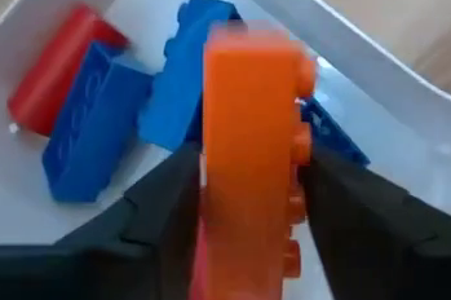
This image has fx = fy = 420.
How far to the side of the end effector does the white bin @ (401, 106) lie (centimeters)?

right by 7.0

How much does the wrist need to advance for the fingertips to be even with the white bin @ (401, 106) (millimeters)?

66

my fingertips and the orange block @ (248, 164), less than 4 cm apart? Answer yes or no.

yes

